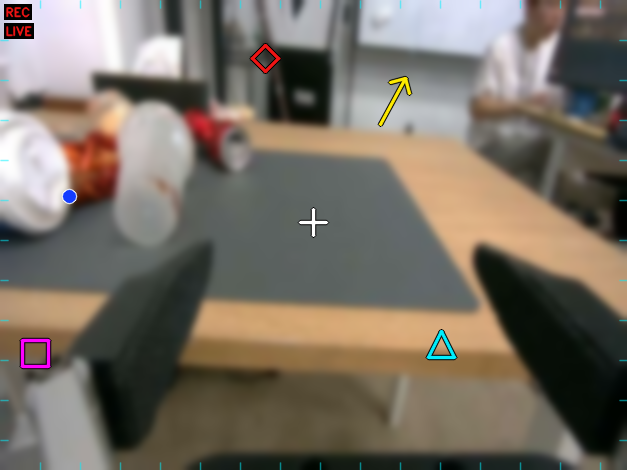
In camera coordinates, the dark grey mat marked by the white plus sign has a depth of 36.1 cm.
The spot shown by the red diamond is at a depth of 244.9 cm.
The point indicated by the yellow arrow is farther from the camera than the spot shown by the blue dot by 247.1 cm.
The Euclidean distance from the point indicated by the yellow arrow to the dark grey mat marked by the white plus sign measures 276.9 cm.
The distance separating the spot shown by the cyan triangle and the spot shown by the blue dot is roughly 36.9 cm.
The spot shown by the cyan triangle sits 21.8 cm from the camera.
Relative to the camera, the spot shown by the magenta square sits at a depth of 22.0 cm.
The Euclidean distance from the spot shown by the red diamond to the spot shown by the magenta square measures 248.9 cm.
